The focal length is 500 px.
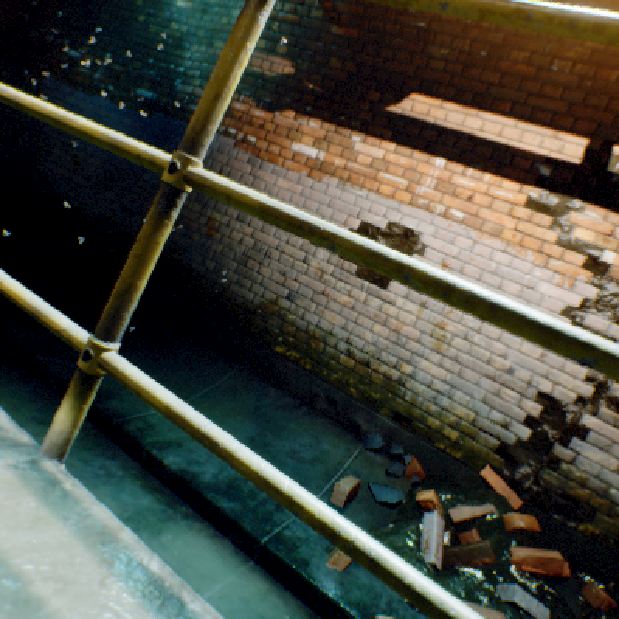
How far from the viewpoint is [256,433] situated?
3.85 metres

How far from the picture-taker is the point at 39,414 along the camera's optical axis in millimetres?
3259

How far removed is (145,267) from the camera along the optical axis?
113cm

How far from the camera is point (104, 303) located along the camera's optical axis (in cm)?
491

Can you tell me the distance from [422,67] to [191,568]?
153 inches

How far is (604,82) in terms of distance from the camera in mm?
3351

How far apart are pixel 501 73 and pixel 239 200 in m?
3.52

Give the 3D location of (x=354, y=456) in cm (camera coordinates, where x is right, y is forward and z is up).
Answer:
(34, 385, -108)

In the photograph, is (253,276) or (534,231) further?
(253,276)

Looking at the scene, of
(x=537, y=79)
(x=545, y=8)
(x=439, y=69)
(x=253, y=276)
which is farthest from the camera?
(x=253, y=276)

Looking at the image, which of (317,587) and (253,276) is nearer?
(317,587)

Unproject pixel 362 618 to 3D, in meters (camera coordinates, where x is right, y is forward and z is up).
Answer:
(0.26, 2.62, -1.51)

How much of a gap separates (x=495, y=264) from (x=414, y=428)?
4.71 feet

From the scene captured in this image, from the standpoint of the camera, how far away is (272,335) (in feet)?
15.1

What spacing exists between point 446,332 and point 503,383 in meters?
0.56

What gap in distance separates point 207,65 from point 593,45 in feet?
12.1

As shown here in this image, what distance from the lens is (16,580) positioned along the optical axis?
85 centimetres

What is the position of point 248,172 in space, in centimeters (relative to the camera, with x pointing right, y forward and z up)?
(-60, 483, 137)

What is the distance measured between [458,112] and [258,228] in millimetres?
2079

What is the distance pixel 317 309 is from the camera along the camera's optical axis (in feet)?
14.5

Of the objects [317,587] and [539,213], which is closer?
[317,587]

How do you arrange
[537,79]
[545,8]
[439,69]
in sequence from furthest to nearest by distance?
1. [439,69]
2. [537,79]
3. [545,8]

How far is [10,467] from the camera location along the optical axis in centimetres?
109
